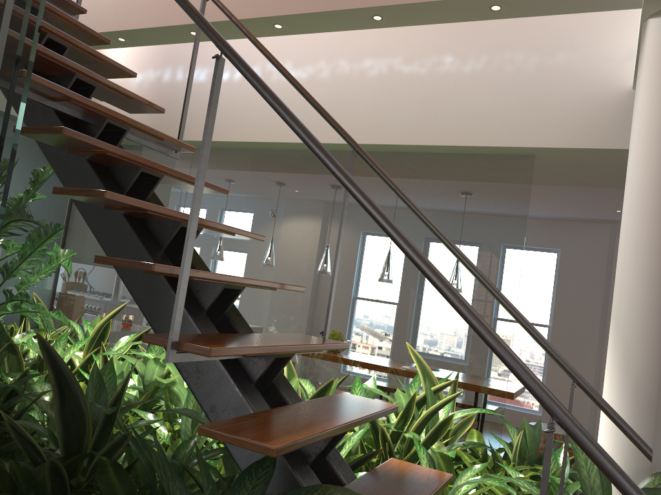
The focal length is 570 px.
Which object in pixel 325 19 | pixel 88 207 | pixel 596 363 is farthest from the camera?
pixel 596 363

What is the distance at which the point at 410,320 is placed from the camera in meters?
3.35

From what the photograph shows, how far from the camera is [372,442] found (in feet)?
8.69

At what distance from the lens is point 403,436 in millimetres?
2606

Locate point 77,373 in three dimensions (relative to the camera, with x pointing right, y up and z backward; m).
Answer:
(-1.40, -0.70, -3.18)

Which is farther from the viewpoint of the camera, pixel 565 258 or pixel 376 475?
pixel 565 258

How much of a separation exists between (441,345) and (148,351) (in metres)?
1.60

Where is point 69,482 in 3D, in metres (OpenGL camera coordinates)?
(-0.80, -0.72, -1.75)

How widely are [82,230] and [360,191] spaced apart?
4048 mm

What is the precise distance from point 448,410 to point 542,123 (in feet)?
5.17

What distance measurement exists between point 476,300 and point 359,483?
1870 mm

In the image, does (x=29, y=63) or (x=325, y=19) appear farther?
(x=325, y=19)

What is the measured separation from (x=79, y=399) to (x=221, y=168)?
8.35ft

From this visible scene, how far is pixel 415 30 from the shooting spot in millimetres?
3431

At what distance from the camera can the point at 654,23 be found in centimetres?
217

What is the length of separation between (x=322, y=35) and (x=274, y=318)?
187 cm

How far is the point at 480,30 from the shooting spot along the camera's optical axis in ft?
10.7

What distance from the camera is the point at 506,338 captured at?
3.11m

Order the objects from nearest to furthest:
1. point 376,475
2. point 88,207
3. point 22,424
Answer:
point 376,475
point 88,207
point 22,424

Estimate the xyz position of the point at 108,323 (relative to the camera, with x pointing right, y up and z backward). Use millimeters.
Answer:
(-1166, -401, -3003)

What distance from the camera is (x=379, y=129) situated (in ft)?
11.3

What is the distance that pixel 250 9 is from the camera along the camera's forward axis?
9.89ft

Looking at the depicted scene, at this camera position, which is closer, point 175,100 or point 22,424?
point 22,424
